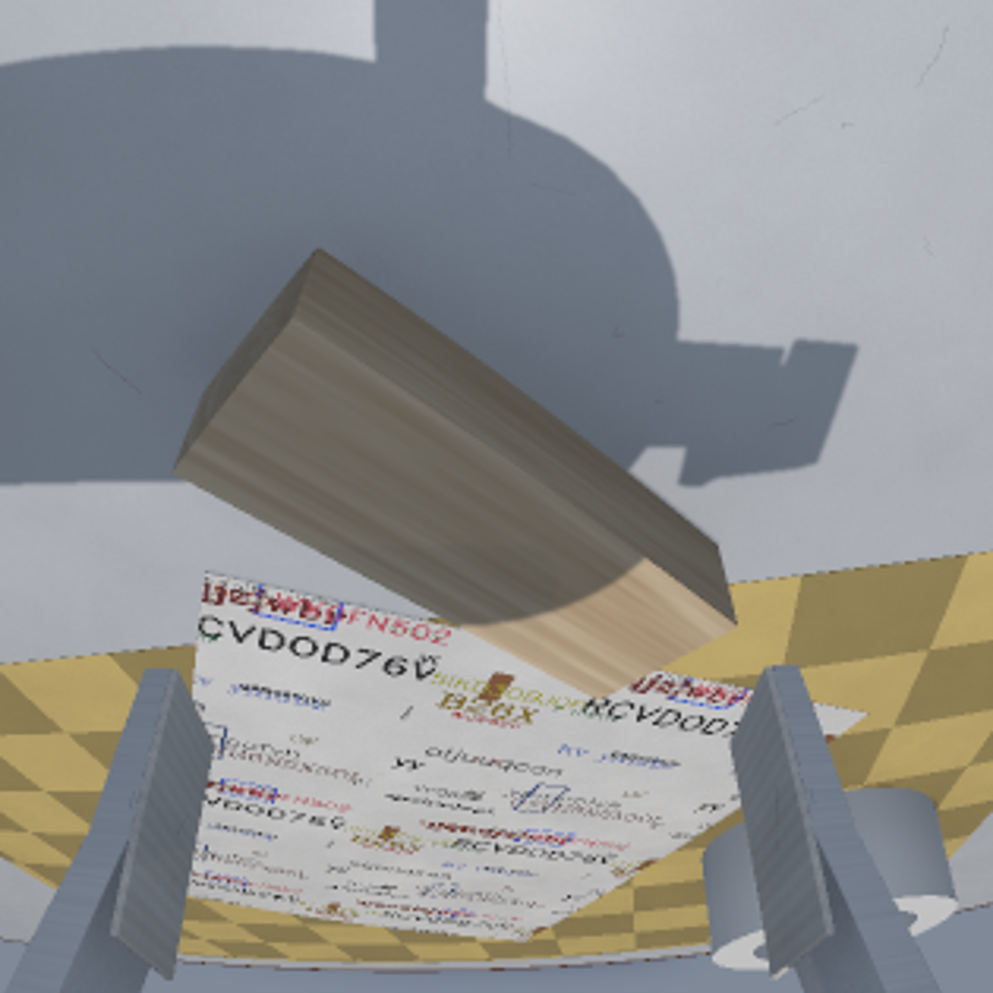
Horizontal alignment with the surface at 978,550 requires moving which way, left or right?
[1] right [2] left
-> [1] right
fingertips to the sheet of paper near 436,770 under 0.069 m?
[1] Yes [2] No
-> [2] No
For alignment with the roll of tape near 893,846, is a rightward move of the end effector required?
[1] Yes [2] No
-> [1] Yes
